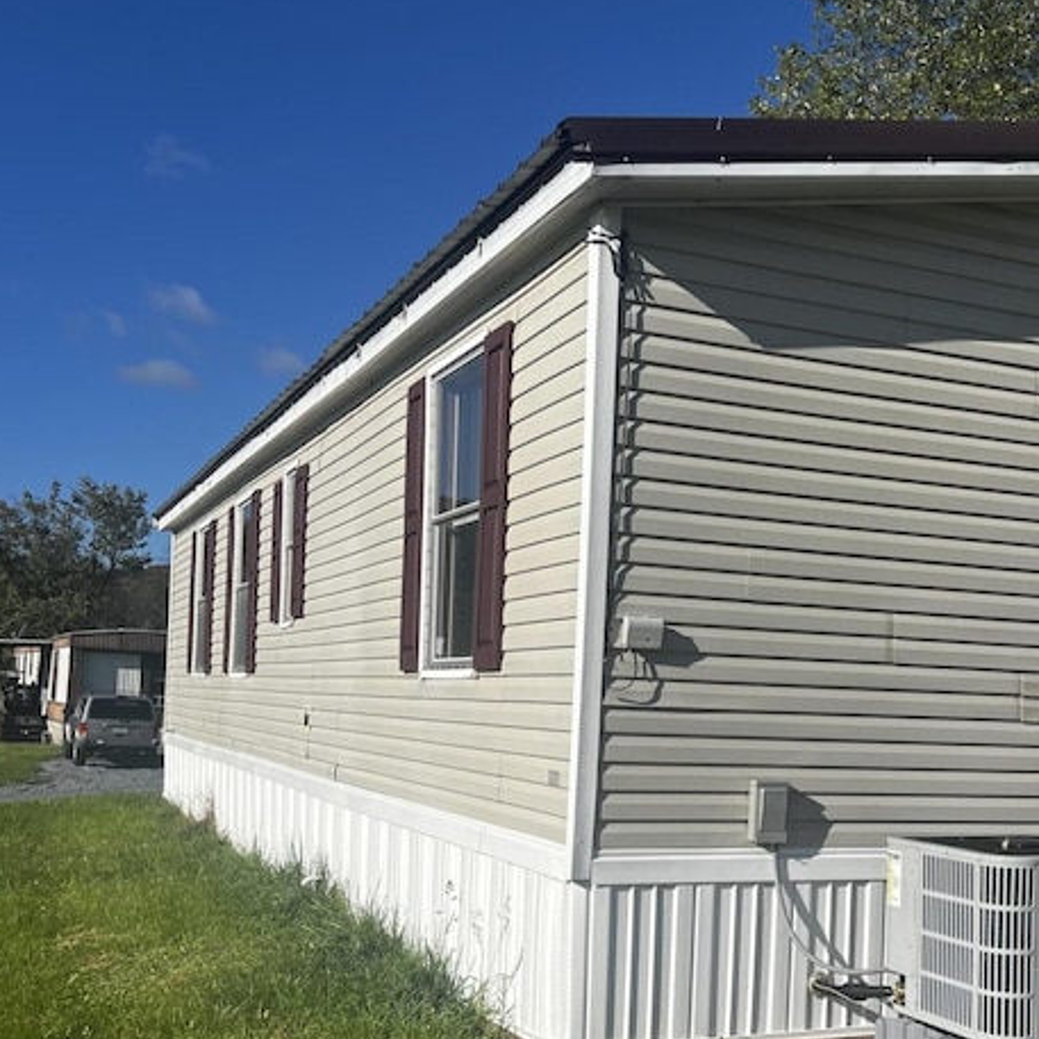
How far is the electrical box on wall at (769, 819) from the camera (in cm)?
563.7
